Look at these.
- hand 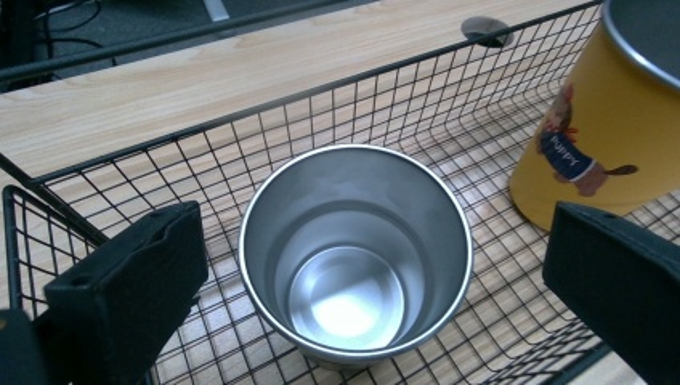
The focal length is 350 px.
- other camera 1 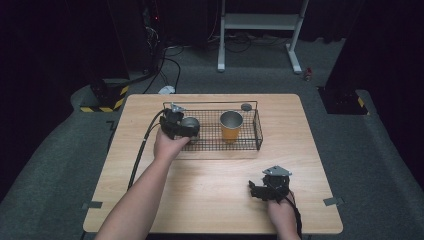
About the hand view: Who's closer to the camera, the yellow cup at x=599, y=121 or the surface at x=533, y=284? the yellow cup at x=599, y=121
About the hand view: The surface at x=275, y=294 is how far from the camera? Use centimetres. ~15.2 centimeters
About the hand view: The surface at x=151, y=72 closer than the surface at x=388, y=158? no
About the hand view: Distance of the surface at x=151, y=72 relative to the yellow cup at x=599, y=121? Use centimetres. ~30.1 centimeters
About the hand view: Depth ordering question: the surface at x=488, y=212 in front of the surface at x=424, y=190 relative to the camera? no
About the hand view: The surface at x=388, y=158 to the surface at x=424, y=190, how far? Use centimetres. ~1.9 centimeters
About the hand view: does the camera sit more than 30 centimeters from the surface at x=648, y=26 no
